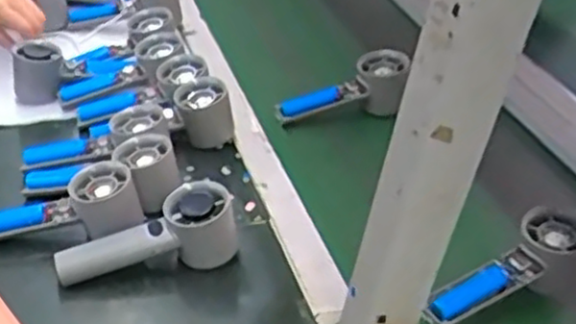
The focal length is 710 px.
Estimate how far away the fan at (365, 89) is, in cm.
83.6
